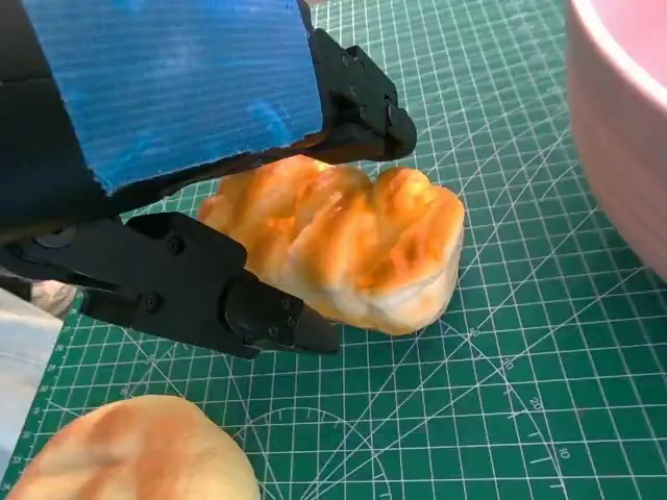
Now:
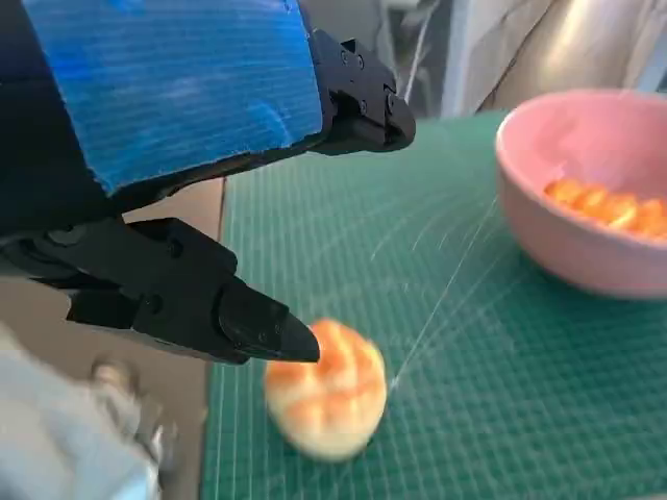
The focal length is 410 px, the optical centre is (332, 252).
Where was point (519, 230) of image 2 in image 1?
[625, 205]
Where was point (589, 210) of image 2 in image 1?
out of view
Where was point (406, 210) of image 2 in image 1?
[418, 138]
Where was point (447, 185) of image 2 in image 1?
[504, 86]
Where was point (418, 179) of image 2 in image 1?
[452, 78]
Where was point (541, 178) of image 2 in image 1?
out of view
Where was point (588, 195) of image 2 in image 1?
out of view
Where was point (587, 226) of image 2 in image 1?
out of view
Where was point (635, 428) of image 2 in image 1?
out of view
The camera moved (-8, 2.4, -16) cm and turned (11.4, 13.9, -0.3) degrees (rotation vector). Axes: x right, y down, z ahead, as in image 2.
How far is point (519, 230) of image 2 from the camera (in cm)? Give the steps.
In image 1: (625, 205)
Lens distortion: small
Corrected for the turn = (625, 205) rotated by (-11.4, -13.9, 0.3) degrees = (494, 289)
Disparity in y = 289 − 230 = 59 px
Pixels from centre = 289 − 252 = 37 px
Depth = (focal length × move down − pixels from centre × move ahead) / disparity = (410 × 2.4 − 37 × (-16)) / 59 = (984 − (-592)) / 59 = 1576 / 59 = 26.7 cm
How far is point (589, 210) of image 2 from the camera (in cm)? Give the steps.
In image 1: out of view, so can't triangulate
Depth by eye ≈ 28.7 cm
